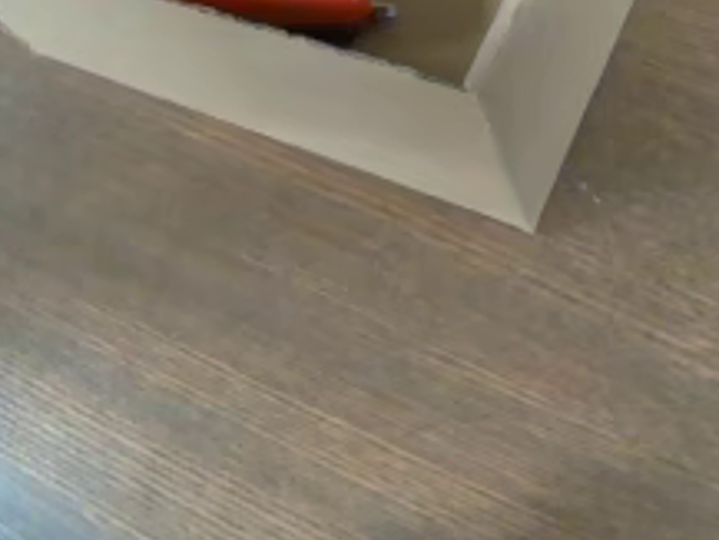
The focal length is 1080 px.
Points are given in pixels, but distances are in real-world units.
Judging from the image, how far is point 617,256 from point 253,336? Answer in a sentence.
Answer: The Euclidean distance from point 617,256 to point 253,336 measures 11.1 cm.
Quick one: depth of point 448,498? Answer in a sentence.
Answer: In camera coordinates, point 448,498 has a depth of 30.3 cm.
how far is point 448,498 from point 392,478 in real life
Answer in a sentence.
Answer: Between point 392,478 and point 448,498, the distance is 1.7 cm.
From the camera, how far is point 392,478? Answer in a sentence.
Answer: The camera depth at point 392,478 is 30.9 cm.
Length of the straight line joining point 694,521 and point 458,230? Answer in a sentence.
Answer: The straight-line distance between point 694,521 and point 458,230 is 10.3 cm.
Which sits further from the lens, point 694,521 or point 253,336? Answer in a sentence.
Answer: Given point 253,336 and point 694,521, the farther one from the lens is point 253,336.
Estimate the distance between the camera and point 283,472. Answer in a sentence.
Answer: From the look of it, point 283,472 is 31.8 cm from the camera.
